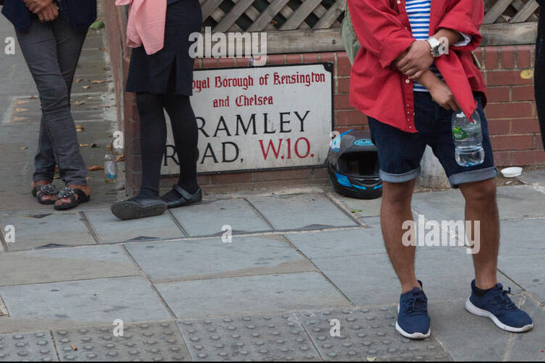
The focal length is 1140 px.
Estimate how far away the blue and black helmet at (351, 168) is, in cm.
630.9
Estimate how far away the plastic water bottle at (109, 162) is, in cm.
696.5
